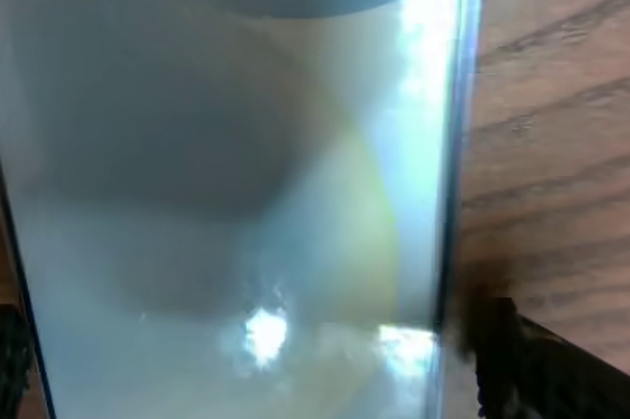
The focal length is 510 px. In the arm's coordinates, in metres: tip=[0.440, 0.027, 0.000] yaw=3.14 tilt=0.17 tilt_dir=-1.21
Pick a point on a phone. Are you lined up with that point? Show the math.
Phone: pixel (222, 16)
Spot straight below the gripper: (258, 334)
Error right in the image ~ -0.005 m
Error up in the image ~ 0.057 m
Image right, in the arm's axes = (cos(yaw), sin(yaw)) = (cos(3.14), sin(3.14)) = (-1.000, 0.002)
Image up, in the arm's axes = (-sin(yaw), cos(yaw)) = (-0.002, -1.000)
Move = error right * image right + error up * image up = -0.005 * (-1.000, 0.002) + 0.057 * (-0.002, -1.000) = (0.005, -0.057) m
New position = tip + move = (0.440, 0.027) + (0.005, -0.057) = (0.445, -0.030) m
Distance to move = sqrt(0.005**2 + (-0.057)**2) = 0.057 m
Lined up (within 0.02 m)? 0.057 >= 0.02, so no
